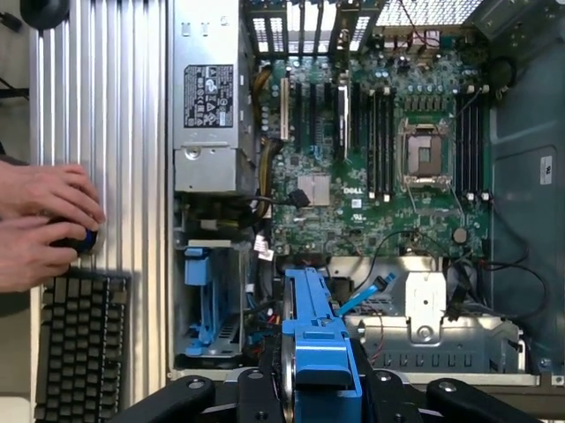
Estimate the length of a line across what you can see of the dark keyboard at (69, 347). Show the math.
True size ≈ 12.0 cm
Opposite edges: (40, 345), (122, 351)
Size in the image = sqrt((122 - 40)^2 + (351 - 345)^2) = 82 px
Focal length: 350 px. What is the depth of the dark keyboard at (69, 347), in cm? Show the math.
Depth = focal length * true size / size in the image = 350 * 12.0 / 82 = 51.2 cm
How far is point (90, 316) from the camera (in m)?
0.498
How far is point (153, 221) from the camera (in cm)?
52.9
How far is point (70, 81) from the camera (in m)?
0.532
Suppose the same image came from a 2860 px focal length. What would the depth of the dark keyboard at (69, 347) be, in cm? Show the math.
Depth = focal length * true size / size in the image = 2860 * 12.0 / 82 = 418.5 cm
